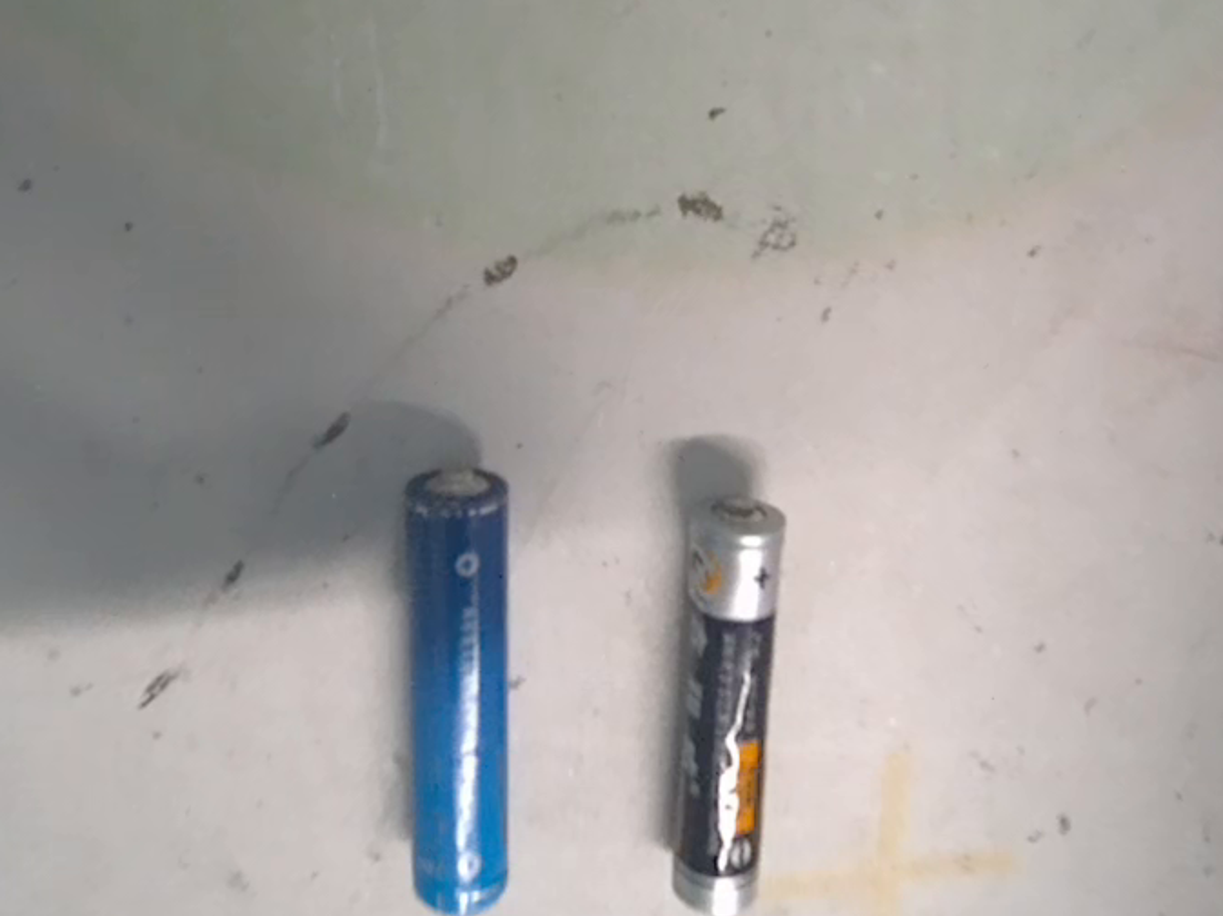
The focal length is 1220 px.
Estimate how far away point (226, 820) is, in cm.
12.9
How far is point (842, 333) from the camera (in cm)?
13.0
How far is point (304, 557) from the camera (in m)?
0.124
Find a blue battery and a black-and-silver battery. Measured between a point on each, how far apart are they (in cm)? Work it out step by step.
Blue battery: pixel (458, 506), depth ≈ 11.8 cm
Black-and-silver battery: pixel (736, 529), depth ≈ 12.5 cm
Difference across the image ≈ 2.8 cm
Depth difference = 12.5 − 11.8 = 0.7 cm
Total distance = √(difference across the image² + depth difference²) = √(2.8² + 0.7²) = 2.9 cm
